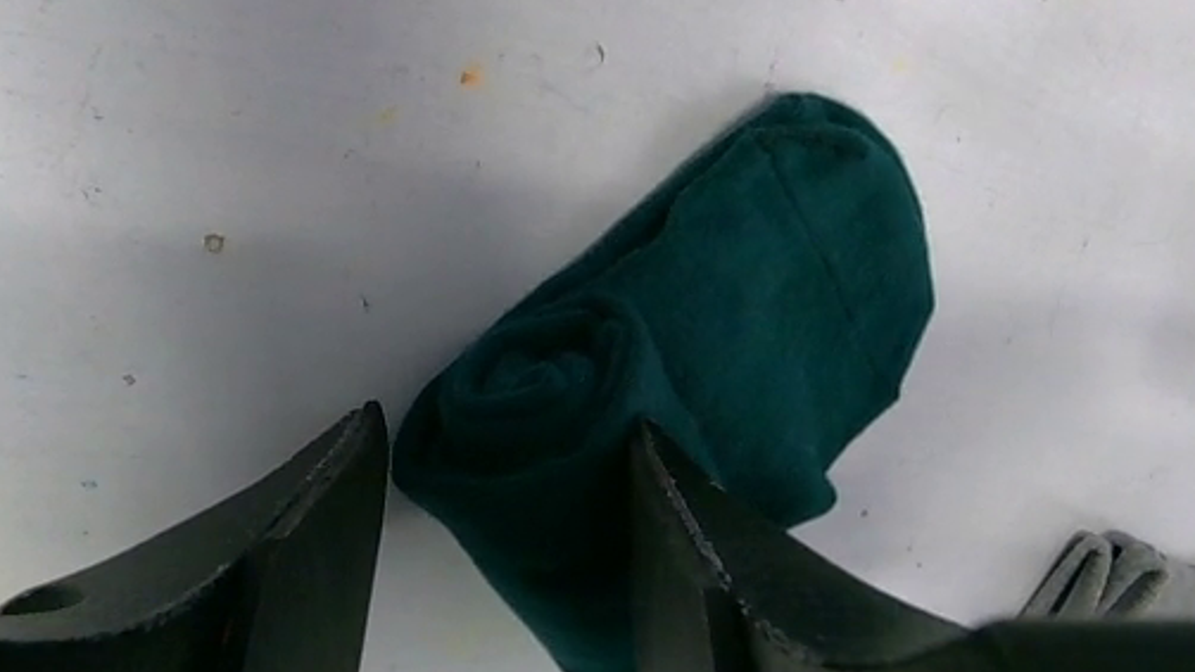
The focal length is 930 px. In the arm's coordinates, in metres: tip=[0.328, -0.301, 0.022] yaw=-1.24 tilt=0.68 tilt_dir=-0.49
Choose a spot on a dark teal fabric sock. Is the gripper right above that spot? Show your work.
Dark teal fabric sock: at (749, 312)
Where the gripper would land: (501, 434)
Error right in the image ≈ 0.048 m
Error up in the image ≈ 0.012 m
Image right, in the arm's axes = (cos(yaw), sin(yaw)) = (cos(-1.24), sin(-1.24)) = (0.325, -0.946)
Image up, in the arm's axes = (-sin(yaw), cos(yaw)) = (0.946, 0.325)
Move = error right · image right + error up · image up = 0.048 · (0.325, -0.946) + 0.012 · (0.946, 0.325) = (0.027, -0.042) m
New position = tip + move = (0.328, -0.301) + (0.027, -0.042) = (0.355, -0.343) m
Length of the move = √(0.027² + (-0.042)²) = 0.050 m
Lined up (within 0.02 m)? 0.050 ≥ 0.02, so no
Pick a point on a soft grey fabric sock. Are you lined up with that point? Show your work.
Soft grey fabric sock: at (1103, 578)
Where the gripper would land: (501, 434)
Error right in the image ≈ 0.220 m
Error up in the image ≈ -0.121 m
Image right, in the arm's axes = (cos(yaw), sin(yaw)) = (cos(-1.24), sin(-1.24)) = (0.325, -0.946)
Image up, in the arm's axes = (-sin(yaw), cos(yaw)) = (0.946, 0.325)
Move = error right · image right + error up · image up = 0.220 · (0.325, -0.946) + (-0.121) · (0.946, 0.325) = (-0.043, -0.247) m
New position = tip + move = (0.328, -0.301) + (-0.043, -0.247) = (0.285, -0.548) m
Length of the move = √((-0.043)² + (-0.247)²) = 0.251 m
Lined up (within 0.02 m)? 0.251 ≥ 0.02, so no
